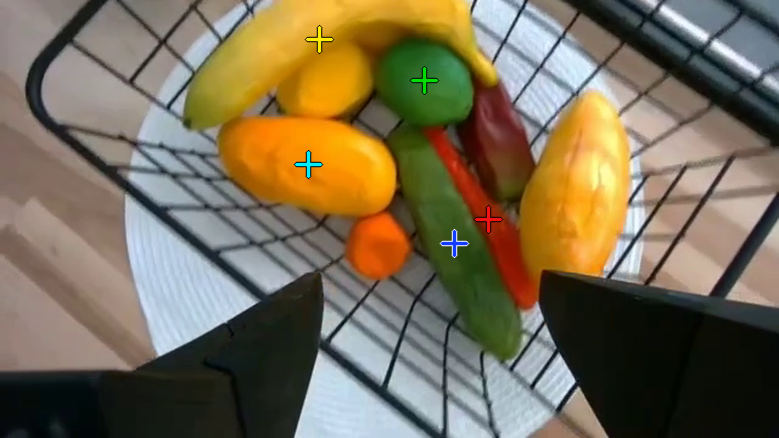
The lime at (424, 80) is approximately 2.3 inches in width.
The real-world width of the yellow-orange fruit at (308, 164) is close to 2.1 inches.
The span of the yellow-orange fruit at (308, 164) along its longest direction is 4.3 inches.
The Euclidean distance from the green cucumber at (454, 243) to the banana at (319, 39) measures 5.6 inches.
